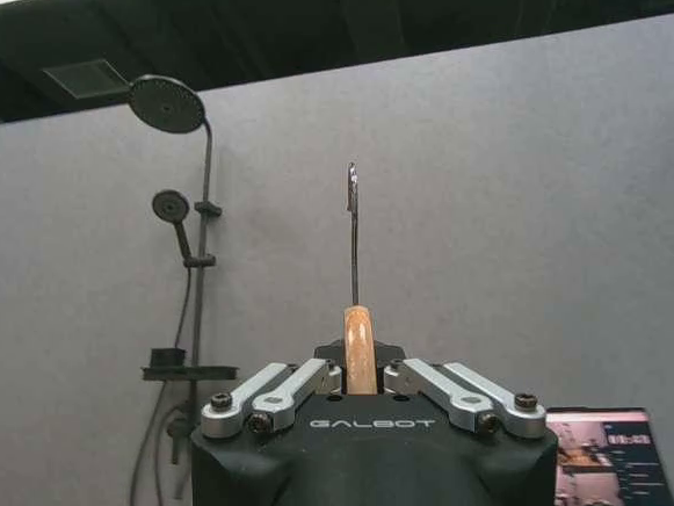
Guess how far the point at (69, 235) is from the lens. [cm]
174.0 cm
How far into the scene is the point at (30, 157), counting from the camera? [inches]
74.5 in
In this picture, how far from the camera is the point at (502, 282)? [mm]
1348 mm
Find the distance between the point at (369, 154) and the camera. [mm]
1551 mm
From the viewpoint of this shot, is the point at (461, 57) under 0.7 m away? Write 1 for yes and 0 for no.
0
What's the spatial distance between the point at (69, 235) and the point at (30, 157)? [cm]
44.8 cm
